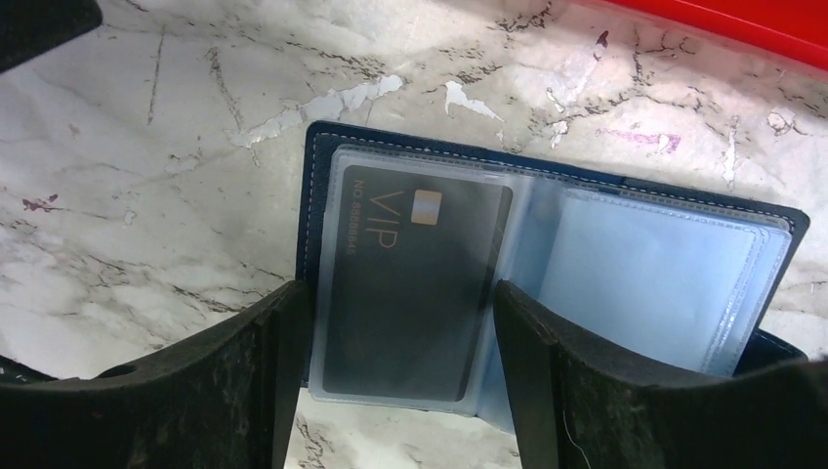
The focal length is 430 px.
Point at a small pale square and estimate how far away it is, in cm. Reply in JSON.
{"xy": [427, 197], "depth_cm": 13.6}
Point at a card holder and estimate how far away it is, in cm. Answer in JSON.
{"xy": [653, 259], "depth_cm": 12.9}
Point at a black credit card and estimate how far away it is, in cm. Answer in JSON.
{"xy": [421, 227], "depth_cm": 13.9}
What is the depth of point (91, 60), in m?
0.135
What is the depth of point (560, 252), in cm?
13.5
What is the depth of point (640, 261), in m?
0.130
